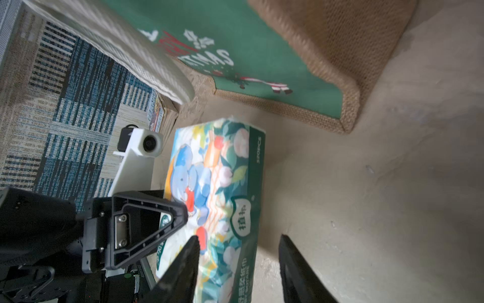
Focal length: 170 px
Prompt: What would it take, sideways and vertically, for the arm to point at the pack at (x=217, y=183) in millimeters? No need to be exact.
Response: left 18 millimeters and up 6 millimeters

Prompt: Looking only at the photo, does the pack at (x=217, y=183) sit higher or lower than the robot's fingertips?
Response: higher

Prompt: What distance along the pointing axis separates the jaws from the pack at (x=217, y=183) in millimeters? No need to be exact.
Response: 45 millimeters

